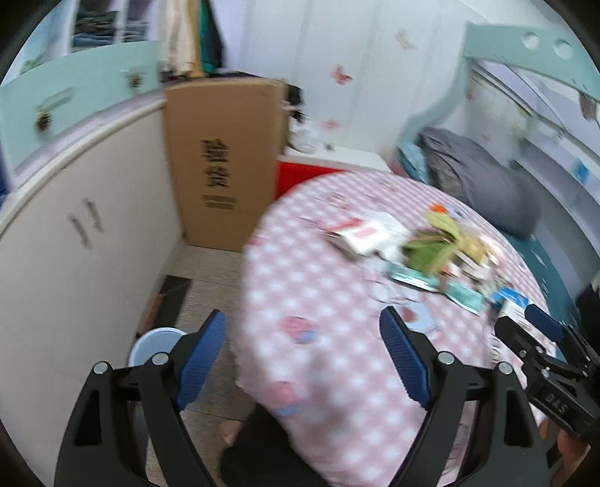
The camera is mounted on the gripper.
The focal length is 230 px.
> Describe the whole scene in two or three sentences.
A table with a pink and white checked cloth stands in a small room, with packets and other small items scattered at its far side. Pale cabinets line the left, a tall brown cardboard box stands on the floor at the back, and a grey pillow lies by a teal frame on the right. Black grippers with blue pads reach in from the bottom and right edges.
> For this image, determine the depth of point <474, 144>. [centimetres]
116.2
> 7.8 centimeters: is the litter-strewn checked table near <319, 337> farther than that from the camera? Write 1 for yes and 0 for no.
1
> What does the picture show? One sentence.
A cluttered room with a table under a pink and white checked cloth, a brown cardboard box and pale cabinets, seen past black gripper jaws with blue pads.
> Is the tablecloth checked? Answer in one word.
Yes
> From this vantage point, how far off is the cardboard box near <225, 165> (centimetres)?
83.3
